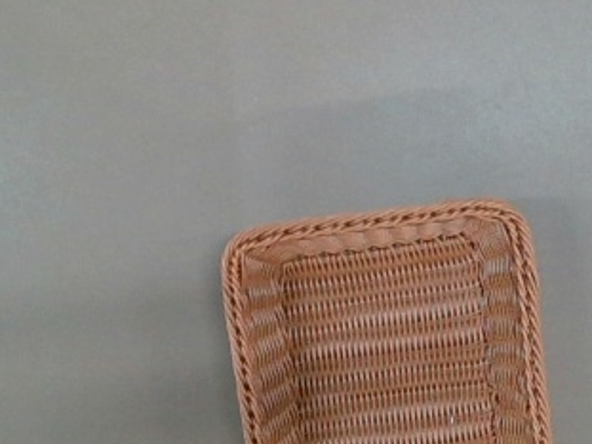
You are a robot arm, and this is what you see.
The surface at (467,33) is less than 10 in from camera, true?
no
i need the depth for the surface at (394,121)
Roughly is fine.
24 in
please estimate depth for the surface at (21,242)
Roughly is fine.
27 in
